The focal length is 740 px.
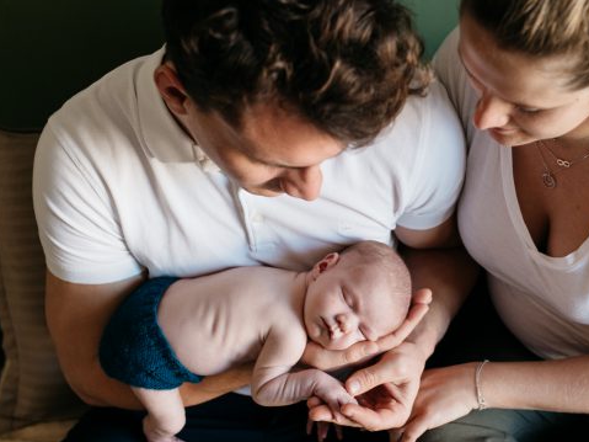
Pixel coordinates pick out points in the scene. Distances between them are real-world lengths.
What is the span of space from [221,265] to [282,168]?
347 mm

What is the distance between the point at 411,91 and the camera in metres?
1.00

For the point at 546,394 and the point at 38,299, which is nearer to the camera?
the point at 546,394

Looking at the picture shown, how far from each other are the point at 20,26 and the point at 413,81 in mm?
749

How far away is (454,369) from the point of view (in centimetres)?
126

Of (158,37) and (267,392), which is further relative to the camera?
(158,37)

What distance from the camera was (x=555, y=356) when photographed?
1326 mm

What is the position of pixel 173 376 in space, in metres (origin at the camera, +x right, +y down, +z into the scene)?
(-0.19, 0.24, 1.16)

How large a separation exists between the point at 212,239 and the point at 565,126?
0.57 m

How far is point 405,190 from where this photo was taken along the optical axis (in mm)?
1174

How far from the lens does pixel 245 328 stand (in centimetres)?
115

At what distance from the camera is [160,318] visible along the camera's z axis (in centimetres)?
116

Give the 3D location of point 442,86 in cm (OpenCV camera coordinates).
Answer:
(24, -22, 119)

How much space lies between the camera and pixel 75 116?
3.60ft

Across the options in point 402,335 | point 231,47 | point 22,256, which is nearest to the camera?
point 231,47

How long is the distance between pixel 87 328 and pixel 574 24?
87 centimetres

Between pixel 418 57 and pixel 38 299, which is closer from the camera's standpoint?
pixel 418 57

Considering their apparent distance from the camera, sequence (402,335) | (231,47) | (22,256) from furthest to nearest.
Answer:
(22,256), (402,335), (231,47)

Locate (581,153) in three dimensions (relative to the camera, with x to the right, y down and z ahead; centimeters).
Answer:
(43, -10, 108)

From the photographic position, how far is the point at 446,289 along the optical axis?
4.32 feet

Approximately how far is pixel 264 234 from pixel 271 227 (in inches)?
0.7

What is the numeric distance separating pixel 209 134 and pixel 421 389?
1.97 feet

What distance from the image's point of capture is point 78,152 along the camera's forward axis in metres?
1.09
